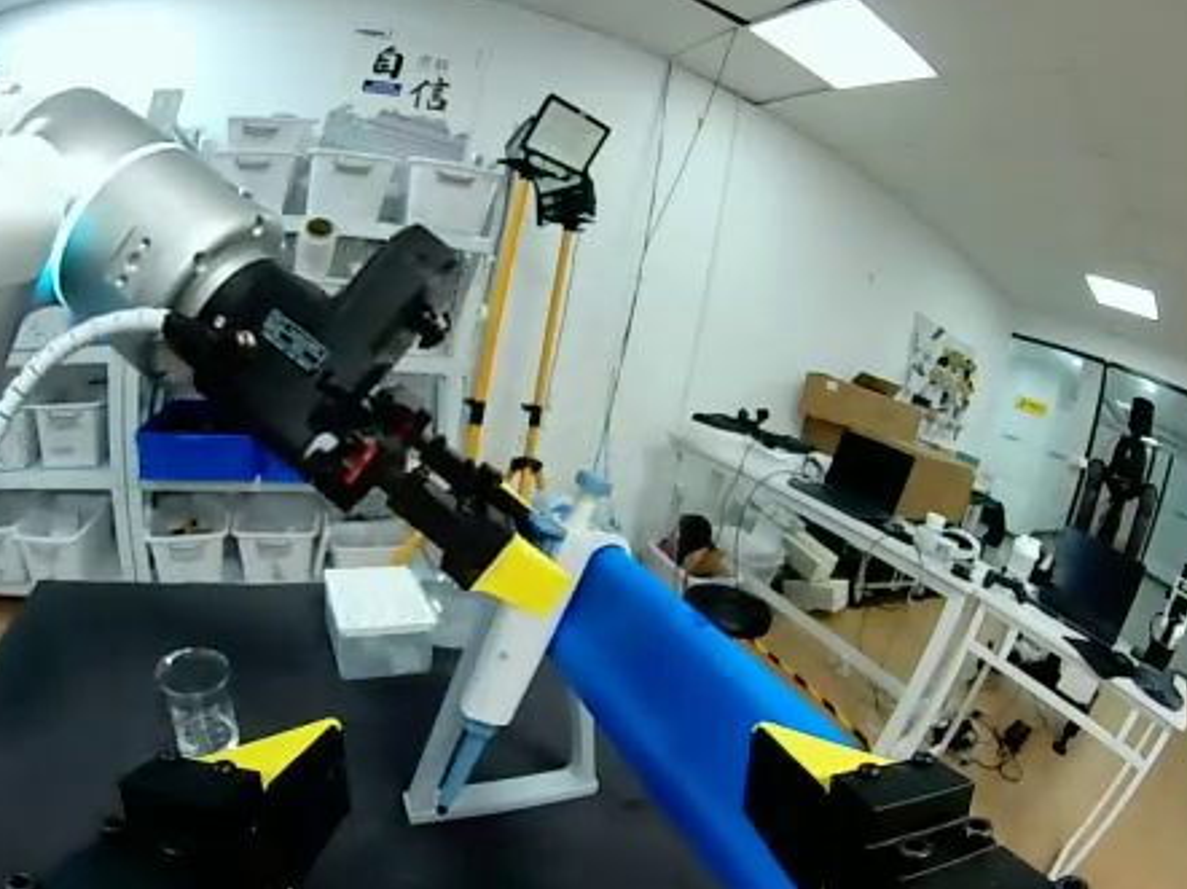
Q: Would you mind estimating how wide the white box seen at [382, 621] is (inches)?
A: 4.3
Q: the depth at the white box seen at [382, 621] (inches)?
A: 21.5
